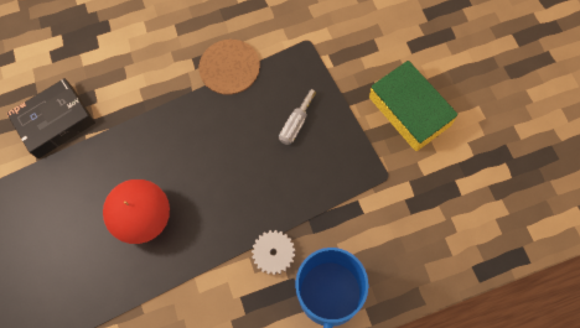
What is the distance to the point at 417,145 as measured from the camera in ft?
2.53

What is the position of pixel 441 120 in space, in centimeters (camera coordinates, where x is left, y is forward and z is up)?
(-20.1, 76.3, 5.8)

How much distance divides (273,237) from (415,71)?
0.29 metres

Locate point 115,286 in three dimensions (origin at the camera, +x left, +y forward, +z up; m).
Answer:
(0.220, 0.754, -0.154)

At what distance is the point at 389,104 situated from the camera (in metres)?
0.77

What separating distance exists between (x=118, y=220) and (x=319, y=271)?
0.26m

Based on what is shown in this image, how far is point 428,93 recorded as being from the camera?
30.52 inches

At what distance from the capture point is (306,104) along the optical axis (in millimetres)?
802

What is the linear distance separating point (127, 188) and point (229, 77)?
22.2cm

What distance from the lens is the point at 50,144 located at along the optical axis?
0.80 meters

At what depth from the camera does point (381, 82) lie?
783mm

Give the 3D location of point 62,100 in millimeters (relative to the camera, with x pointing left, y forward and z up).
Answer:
(314, 806, 88)

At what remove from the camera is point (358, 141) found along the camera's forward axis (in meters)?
0.80

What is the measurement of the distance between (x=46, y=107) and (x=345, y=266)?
0.46 metres

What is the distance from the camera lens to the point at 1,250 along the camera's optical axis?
77.4cm

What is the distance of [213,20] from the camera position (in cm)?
86.9
